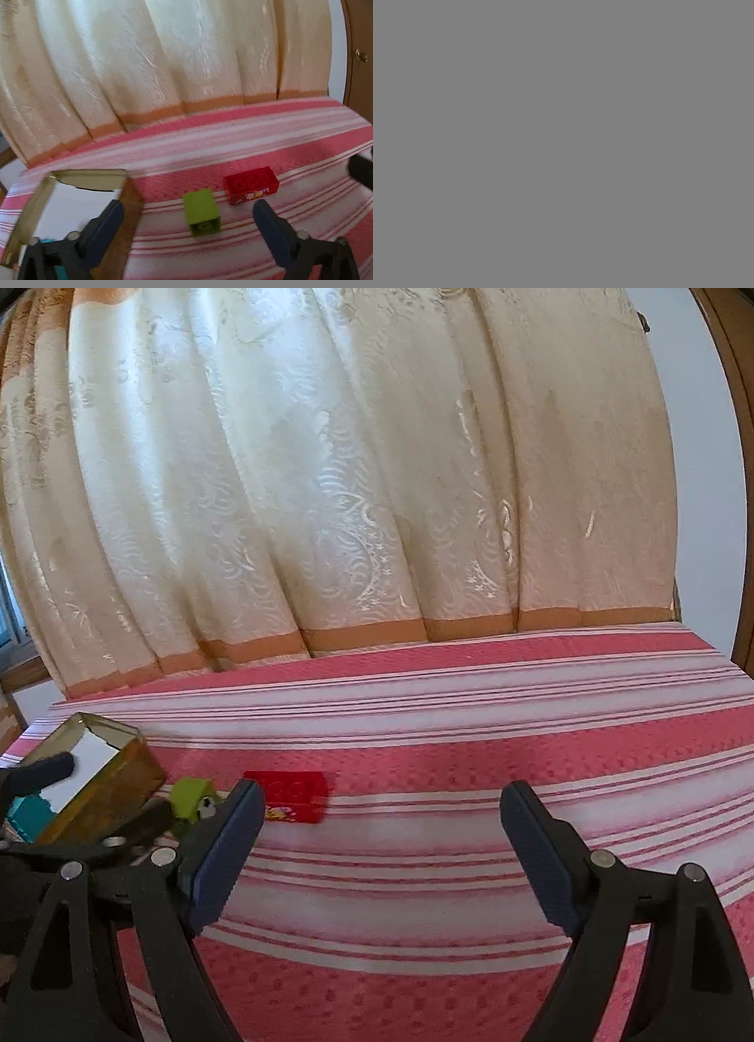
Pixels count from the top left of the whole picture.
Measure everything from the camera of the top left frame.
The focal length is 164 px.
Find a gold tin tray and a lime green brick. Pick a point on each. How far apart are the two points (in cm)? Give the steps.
Gold tin tray: pixel (88, 178), depth ≈ 21.8 cm
Lime green brick: pixel (202, 215), depth ≈ 14.8 cm
Offset in the image plane ≈ 17.0 cm
Depth offset = 21.8 − 14.8 = 7.0 cm
Distance = √(offset in the image plane² + depth offset²) = √(17.0² + 7.0²) = 18.4 cm
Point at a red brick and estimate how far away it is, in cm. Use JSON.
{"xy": [250, 184], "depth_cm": 17.6}
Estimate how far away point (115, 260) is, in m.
0.124
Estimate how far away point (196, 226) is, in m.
0.154
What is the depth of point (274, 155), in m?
0.232
